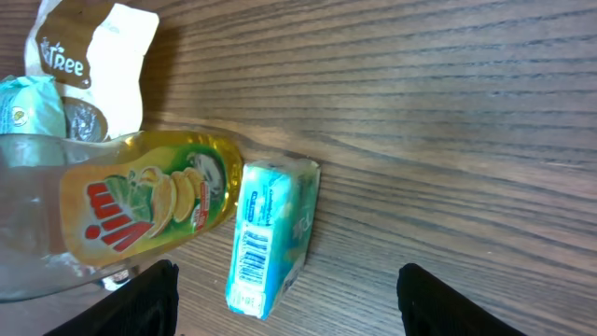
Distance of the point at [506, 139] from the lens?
Around 5.6 in
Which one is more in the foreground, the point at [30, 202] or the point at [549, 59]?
The point at [30, 202]
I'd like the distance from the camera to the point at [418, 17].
Around 6.0 in
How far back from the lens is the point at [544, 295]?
Around 5.6 in
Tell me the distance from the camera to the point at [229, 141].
Around 8.1 in
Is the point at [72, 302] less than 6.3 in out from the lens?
No
